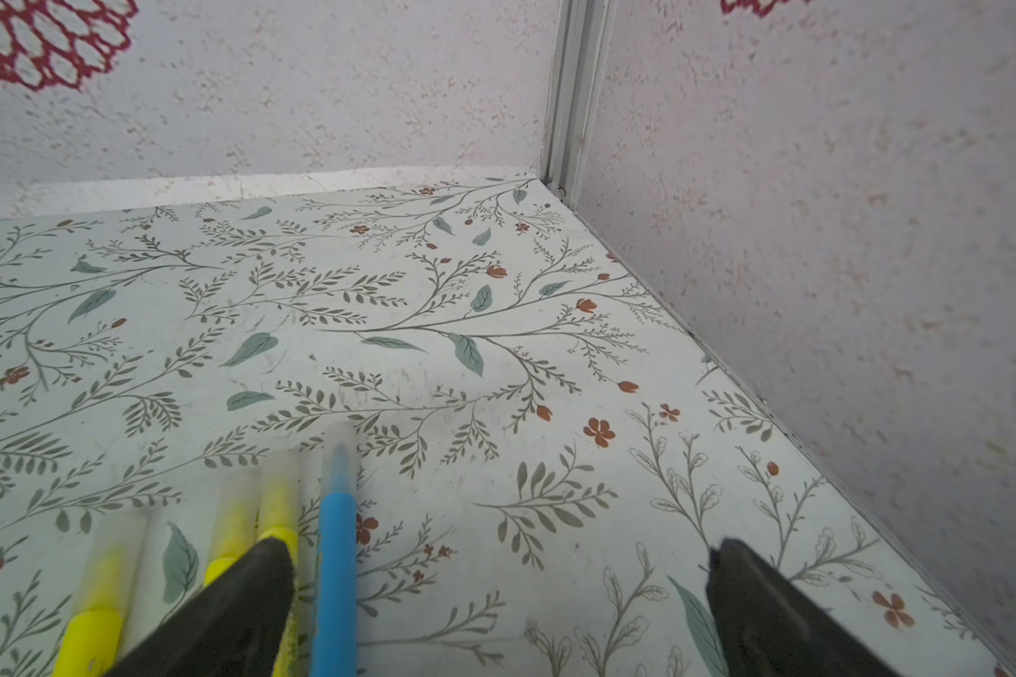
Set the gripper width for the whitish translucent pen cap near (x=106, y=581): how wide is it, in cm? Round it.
I'd estimate 2 cm.
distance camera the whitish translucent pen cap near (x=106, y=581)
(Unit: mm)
Its depth is about 161 mm.
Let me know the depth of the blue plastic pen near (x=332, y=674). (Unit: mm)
That's 144 mm.
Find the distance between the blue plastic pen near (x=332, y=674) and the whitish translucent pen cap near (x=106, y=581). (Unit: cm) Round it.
Somewhere around 9 cm.
